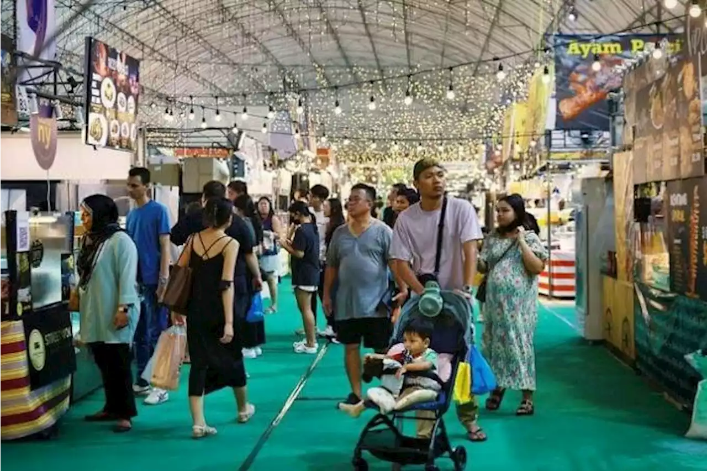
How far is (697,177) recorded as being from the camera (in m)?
5.78

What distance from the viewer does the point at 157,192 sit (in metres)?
9.81

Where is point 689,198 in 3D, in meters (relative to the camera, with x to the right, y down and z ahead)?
(2.13, -0.23, 6.00)

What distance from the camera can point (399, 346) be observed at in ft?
15.0

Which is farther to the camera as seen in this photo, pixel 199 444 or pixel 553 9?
pixel 553 9

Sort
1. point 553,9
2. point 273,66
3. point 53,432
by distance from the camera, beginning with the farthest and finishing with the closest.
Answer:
1. point 273,66
2. point 553,9
3. point 53,432

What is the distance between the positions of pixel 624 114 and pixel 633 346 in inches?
82.8

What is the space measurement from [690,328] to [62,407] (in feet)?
12.6

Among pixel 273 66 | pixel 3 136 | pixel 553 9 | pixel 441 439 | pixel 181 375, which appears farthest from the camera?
pixel 273 66

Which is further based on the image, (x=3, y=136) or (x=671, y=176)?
(x=3, y=136)

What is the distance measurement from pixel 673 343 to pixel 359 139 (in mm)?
36186

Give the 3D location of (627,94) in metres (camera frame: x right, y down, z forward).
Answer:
(2.34, -1.20, 8.06)

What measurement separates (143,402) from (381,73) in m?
35.8

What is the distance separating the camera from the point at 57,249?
6199 millimetres

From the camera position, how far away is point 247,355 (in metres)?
8.38

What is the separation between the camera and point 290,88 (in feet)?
123

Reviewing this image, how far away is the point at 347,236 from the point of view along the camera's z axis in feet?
19.9

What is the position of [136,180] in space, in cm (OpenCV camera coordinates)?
(-146, -37, 634)

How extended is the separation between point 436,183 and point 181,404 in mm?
2522

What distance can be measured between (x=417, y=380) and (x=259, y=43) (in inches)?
1230

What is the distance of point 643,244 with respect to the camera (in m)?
7.31

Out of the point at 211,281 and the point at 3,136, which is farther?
the point at 3,136

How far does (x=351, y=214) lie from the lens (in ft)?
19.7
